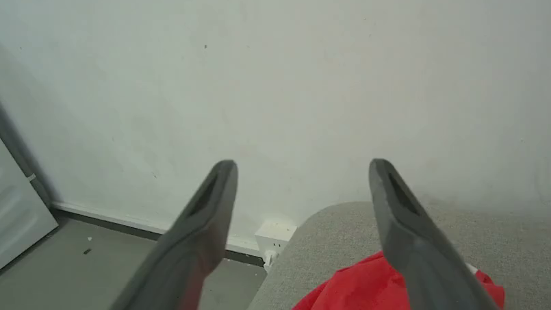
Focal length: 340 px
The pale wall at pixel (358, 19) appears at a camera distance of 423mm.
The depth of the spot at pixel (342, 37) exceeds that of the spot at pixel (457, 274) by 387mm.
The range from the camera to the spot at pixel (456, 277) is 63mm.
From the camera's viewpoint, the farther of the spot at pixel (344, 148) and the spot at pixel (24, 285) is the spot at pixel (24, 285).
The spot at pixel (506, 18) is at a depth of 335mm.
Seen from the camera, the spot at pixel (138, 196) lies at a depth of 1085mm.
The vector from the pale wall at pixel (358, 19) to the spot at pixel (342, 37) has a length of 36mm.
